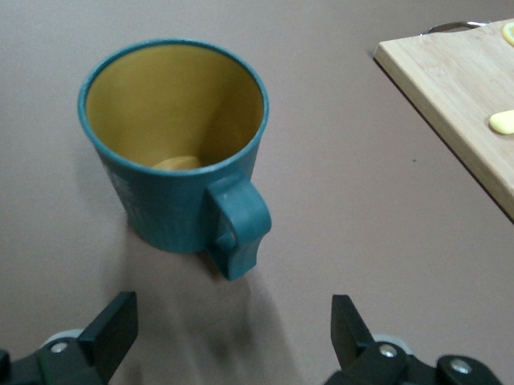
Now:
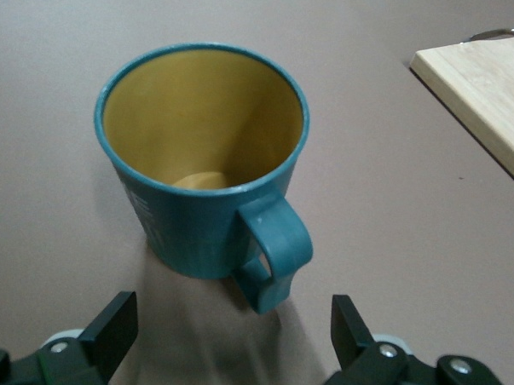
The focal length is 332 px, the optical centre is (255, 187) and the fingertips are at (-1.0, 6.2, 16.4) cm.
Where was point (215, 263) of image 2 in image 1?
[190, 238]
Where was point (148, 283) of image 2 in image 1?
[130, 258]
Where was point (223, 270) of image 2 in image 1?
[198, 244]
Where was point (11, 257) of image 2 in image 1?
out of view
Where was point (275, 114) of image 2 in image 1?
[242, 104]
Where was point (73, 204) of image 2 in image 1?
[56, 187]
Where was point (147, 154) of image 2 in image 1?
[127, 140]
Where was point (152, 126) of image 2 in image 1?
[131, 114]
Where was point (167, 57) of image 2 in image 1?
[142, 52]
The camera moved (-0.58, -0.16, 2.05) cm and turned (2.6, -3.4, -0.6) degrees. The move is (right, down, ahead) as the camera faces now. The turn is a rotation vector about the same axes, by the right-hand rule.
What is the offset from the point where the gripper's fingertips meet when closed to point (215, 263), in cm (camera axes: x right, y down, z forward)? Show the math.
In image 1: (190, 238)
Lens distortion: small
Corrected for the turn = (190, 238) rotated by (-2.6, 3.4, 0.6) degrees = (209, 252)
Parallax in y = 252 - 263 = -11 px
Pixels from centre = 252 - 187 = 65 px
Depth = (focal length · move down - pixels from centre · move ahead) / parallax = (332 · (-0.16) - 65 · 2.05) / (-11) = (-53.12 - 133.25) / (-11) = -186.37 / (-11) = 16.9 cm
Right of the camera = (x - centre x) · depth / focal length = (215 - 255) · 16.9 / 332 = -2.0 cm
Down from the camera = (y - centre y) · depth / focal length = (263 - 187) · 16.9 / 332 = 3.9 cm
Offset = (right, down, depth) - fingertips = (-2.0, 3.9, 16.9) - (-1.0, 6.2, 16.4) = (-1.0, -2.3, 0.5) cm
Is that point where the fingertips would close? no
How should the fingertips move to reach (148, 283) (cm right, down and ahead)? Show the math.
In image 1: (130, 258)
Lens distortion: small
Corrected for the turn = (130, 258) rotated by (-2.6, 3.4, 0.6) degrees = (150, 271)
Parallax in y = 271 - 283 = -12 px
Pixels from centre = 271 - 187 = 84 px
Depth = (focal length · move down - pixels from centre · move ahead) / parallax = (332 · (-0.16) - 84 · 2.05) / (-12) = (-53.12 - 172.2) / (-12) = -225.32 / (-12) = 18.8 cm
Right of the camera = (x - centre x) · depth / focal length = (148 - 255) · 18.8 / 332 = -6.1 cm
Down from the camera = (y - centre y) · depth / focal length = (283 - 187) · 18.8 / 332 = 5.4 cm
Offset = (right, down, depth) - fingertips = (-6.1, 5.4, 18.8) - (-1.0, 6.2, 16.4) = (-5.1, -0.8, 2.4) cm
Is that point where the fingertips would close? no
